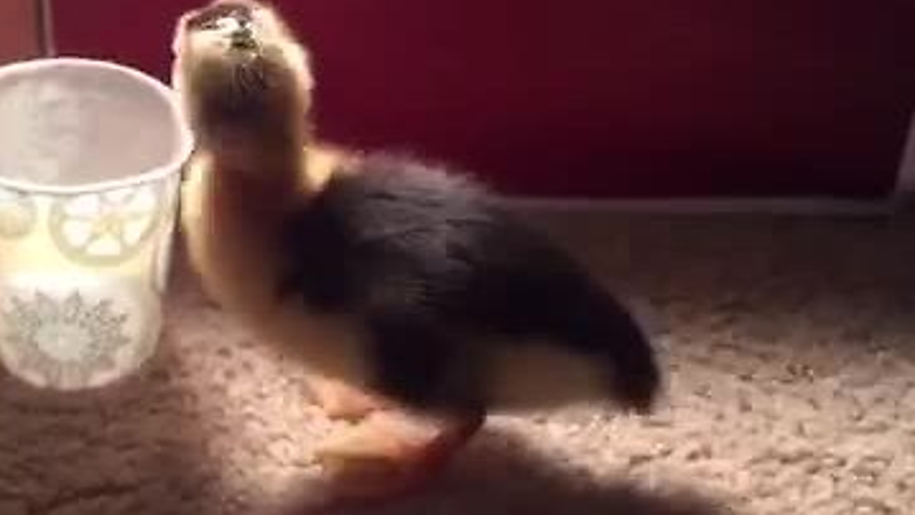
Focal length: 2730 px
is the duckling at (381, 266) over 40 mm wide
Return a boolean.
true
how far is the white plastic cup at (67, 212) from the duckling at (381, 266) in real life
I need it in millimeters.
about 83 mm
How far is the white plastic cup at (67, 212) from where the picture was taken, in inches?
about 26 in
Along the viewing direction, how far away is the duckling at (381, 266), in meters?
about 0.63 m
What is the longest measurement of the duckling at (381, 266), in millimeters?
about 134 mm
